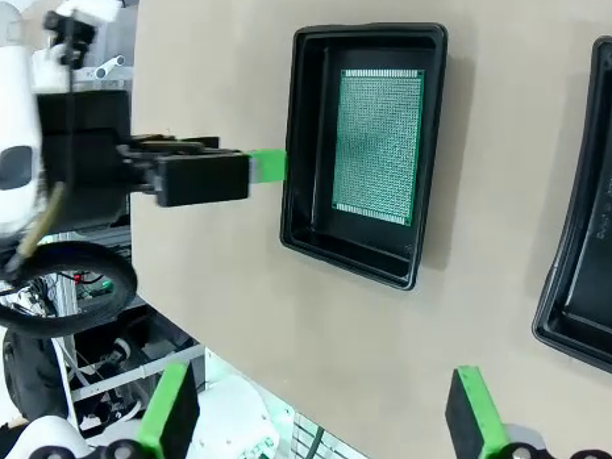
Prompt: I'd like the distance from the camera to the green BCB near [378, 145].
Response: The distance from the camera to the green BCB near [378, 145] is 14 inches.

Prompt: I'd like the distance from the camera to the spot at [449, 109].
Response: The distance from the camera to the spot at [449, 109] is 13 inches.

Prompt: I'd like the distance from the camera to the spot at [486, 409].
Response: The distance from the camera to the spot at [486, 409] is 4 inches.

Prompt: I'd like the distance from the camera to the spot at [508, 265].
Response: The distance from the camera to the spot at [508, 265] is 12 inches.

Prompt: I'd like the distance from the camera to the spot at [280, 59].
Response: The distance from the camera to the spot at [280, 59] is 17 inches.

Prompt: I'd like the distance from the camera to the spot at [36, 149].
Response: The distance from the camera to the spot at [36, 149] is 8 inches.

